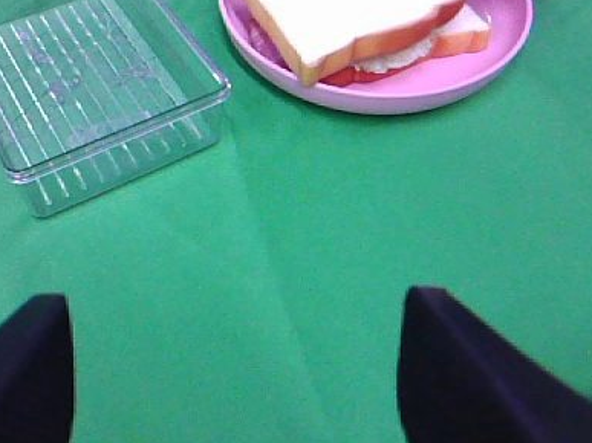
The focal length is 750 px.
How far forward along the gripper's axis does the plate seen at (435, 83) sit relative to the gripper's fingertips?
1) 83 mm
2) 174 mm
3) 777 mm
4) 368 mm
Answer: 4)
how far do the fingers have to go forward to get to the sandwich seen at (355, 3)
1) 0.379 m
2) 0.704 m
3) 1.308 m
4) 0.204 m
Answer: 1)
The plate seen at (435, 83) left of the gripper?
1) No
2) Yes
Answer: 1)
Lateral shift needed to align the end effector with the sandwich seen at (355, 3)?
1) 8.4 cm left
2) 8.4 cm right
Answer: 2)
